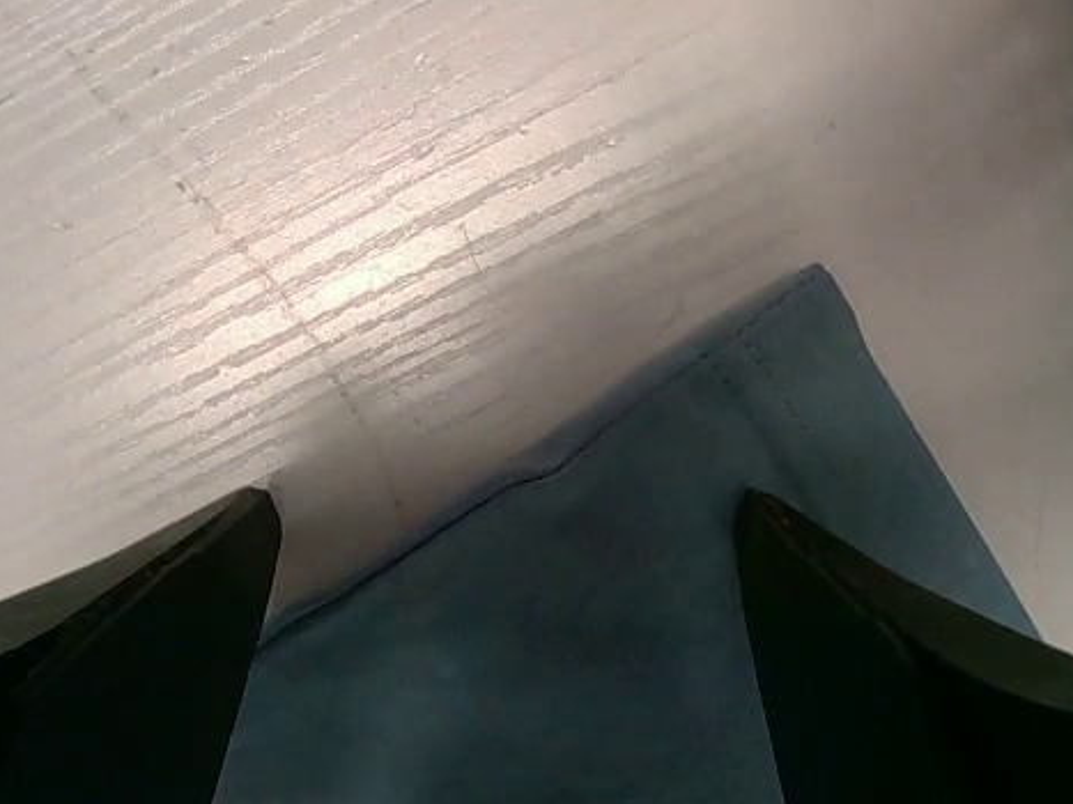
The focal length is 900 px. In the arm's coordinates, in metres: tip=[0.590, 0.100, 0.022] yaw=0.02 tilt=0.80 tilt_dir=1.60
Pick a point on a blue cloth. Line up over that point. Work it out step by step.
Blue cloth: pixel (499, 752)
Going straight down, the gripper lands at: (505, 512)
Gap right in the image ≈ -0.001 m
Gap up in the image ≈ -0.043 m
Image right, in the arm's axes = (cos(yaw), sin(yaw)) = (cos(0.02), sin(0.02)) = (1.000, 0.020)
Image up, in the arm's axes = (-sin(yaw), cos(yaw)) = (-0.020, 1.000)
Move = gap right × image right + gap up × image up = -0.001 × (1.000, 0.020) + (-0.043) × (-0.020, 1.000) = (0.000, -0.043) m
Goal = tip + move = (0.590, 0.100) + (0.000, -0.043) = (0.590, 0.057) m
Distance to move = √(0.000² + (-0.043)²) = 0.043 m
Lined up before moving (within 0.02 m)? 0.043 ≥ 0.02, so no
